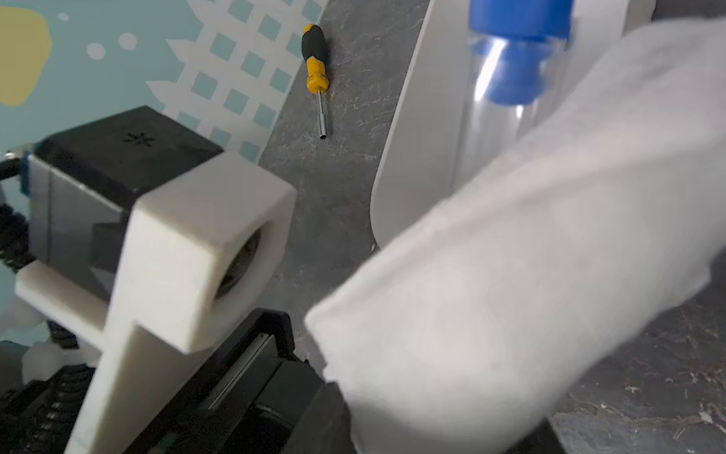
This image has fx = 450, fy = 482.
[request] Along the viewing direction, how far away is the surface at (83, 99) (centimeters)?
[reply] Estimated at 61.0 cm.
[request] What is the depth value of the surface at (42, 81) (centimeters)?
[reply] Around 58.3 cm.
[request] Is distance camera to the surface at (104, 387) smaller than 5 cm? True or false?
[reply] False.
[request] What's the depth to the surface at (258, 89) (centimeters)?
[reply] The surface at (258, 89) sits about 72.4 cm away.
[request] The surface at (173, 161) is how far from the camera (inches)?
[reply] Somewhere near 4.1 in.
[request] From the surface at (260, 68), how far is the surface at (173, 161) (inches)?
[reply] They're about 26.0 in apart.
